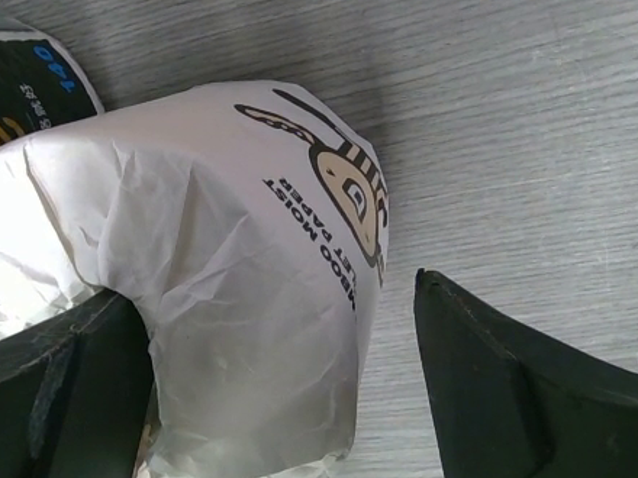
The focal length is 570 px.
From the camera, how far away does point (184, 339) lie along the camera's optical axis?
107 millimetres

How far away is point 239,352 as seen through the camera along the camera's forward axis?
10.8cm

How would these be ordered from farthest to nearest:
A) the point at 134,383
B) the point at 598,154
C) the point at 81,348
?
1. the point at 598,154
2. the point at 134,383
3. the point at 81,348

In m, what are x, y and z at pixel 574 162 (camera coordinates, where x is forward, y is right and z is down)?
(0.200, 0.089, -0.027)

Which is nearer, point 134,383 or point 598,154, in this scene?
point 134,383

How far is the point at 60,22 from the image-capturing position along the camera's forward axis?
21.0 cm

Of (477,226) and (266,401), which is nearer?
(266,401)

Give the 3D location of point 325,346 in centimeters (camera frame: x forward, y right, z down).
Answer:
(11.0, 0.1, 2.1)

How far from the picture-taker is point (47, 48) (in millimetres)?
198

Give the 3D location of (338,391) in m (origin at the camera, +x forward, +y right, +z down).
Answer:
(0.111, 0.004, 0.029)

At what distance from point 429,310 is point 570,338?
0.11 meters

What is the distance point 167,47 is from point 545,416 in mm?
185

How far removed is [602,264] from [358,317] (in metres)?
0.13

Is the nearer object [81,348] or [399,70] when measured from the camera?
[81,348]

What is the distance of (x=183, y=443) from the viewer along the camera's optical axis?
0.11 m

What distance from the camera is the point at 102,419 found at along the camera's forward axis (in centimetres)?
10.4

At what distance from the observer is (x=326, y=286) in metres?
0.11

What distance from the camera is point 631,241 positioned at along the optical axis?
206 mm

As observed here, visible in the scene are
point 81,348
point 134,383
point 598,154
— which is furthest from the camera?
point 598,154

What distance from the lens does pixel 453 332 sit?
11.4 centimetres

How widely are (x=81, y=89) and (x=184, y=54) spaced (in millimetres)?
40
